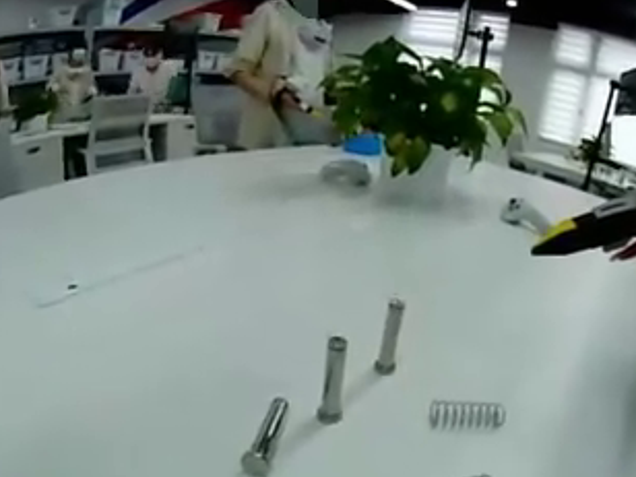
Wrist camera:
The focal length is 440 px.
[request] Find which of the pins at [329, 385] and the point at [616, 162] lies farther from the camera.
[reply] The point at [616, 162]
[request] Between the point at [155, 114] and the potted plant at [416, 112], what's closest to the camera?
[reply] The potted plant at [416, 112]
[request] How far does the camera sit from the point at [164, 52]?
[reply] 3.97 m
[request] What's the distance from my viewpoint to the point at [610, 141]?
[reply] 2.42 m
[request] what depth is the point at [614, 106] at
[reply] 2.51 m
[request] Tell me the distance between the camera and the point at [23, 242].
[reply] 0.54 m
[request] Judging from the image, how far is the potted plant at [416, 112] from the pins at [329, 385]?
[reply] 0.63 m
